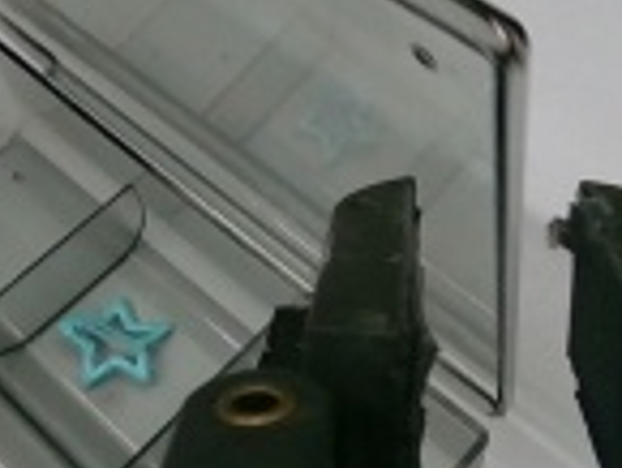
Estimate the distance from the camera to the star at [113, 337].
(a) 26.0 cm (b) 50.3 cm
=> a
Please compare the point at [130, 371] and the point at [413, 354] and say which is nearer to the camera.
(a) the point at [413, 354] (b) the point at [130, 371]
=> a
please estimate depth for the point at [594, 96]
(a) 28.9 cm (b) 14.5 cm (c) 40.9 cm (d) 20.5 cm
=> a
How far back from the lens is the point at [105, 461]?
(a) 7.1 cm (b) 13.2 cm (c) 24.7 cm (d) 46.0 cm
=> c
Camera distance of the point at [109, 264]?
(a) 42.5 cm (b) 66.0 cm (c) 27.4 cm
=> c
